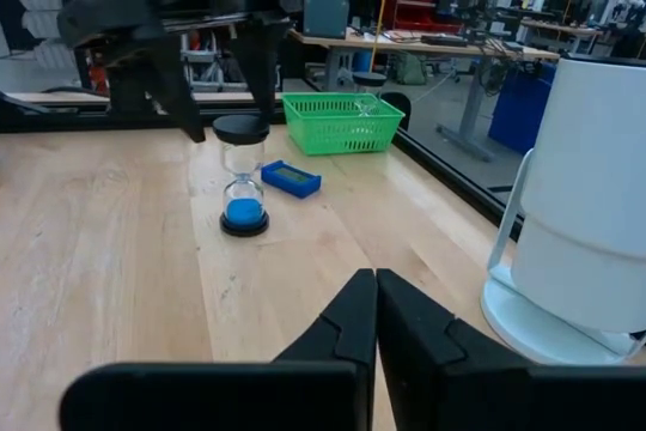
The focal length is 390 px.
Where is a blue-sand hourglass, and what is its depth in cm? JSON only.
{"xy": [242, 131], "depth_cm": 30.9}
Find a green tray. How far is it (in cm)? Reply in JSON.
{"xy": [329, 131], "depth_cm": 50.9}
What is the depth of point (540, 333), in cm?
27.2
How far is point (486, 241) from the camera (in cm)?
38.9
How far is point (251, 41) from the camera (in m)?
0.326
